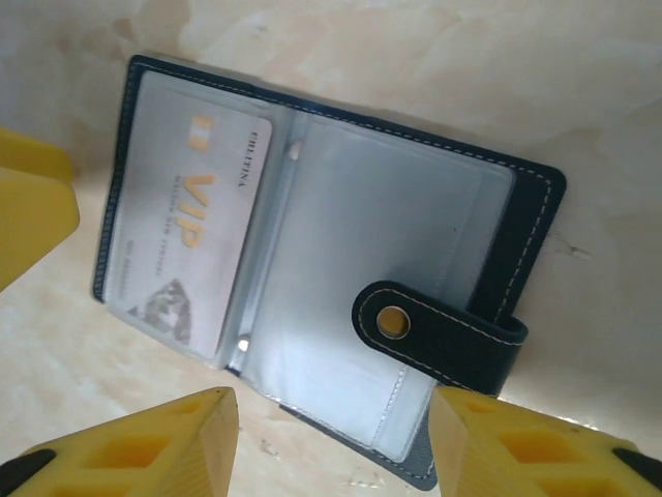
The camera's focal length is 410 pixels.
Input: Please find the distance between the pale credit card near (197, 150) and the gripper's fingertips. (Unit: cm) Number only.
Output: 9.7
Input: Please find the distance between the card holder near (323, 202) and the gripper's fingertips. (Unit: cm) Number only.
Output: 6.7
